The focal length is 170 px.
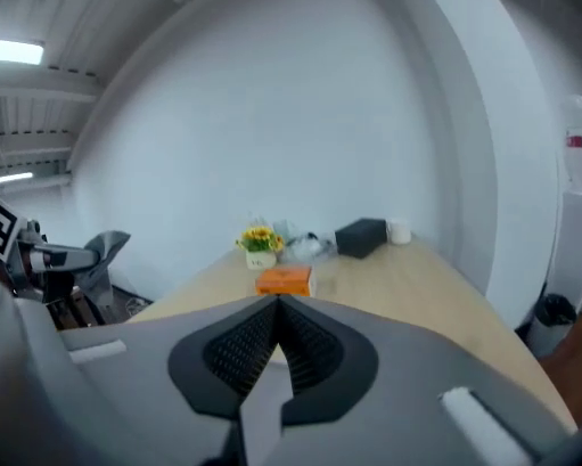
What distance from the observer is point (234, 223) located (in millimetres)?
1022

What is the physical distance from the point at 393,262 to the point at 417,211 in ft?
1.315

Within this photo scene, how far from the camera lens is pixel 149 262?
4.643 ft

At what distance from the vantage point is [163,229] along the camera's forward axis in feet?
3.967

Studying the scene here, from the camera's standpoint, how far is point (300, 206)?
88.8 cm

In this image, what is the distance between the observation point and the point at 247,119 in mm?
792

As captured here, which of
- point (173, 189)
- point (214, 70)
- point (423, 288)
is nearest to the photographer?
point (423, 288)

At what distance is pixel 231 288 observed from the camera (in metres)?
0.604

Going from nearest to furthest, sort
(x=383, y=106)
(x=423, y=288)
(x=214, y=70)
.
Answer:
(x=423, y=288)
(x=383, y=106)
(x=214, y=70)

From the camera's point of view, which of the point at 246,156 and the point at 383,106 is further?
the point at 246,156

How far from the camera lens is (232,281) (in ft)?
2.145

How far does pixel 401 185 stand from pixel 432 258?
15.65 inches

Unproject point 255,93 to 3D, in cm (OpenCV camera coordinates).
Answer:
(-18.6, -74.2, 73.4)

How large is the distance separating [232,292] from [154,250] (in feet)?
4.232

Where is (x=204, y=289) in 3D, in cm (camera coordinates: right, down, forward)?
(-33.1, 22.8, 61.5)

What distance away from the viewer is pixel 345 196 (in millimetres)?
816

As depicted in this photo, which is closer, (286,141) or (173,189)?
(286,141)

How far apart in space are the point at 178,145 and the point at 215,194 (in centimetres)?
45.7

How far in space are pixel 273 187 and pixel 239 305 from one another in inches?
33.20

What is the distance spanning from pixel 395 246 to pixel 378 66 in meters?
0.860

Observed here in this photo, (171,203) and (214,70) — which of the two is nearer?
(214,70)

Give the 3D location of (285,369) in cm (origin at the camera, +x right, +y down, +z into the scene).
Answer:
(-0.8, 23.8, 26.2)

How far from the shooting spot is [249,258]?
2.357 ft
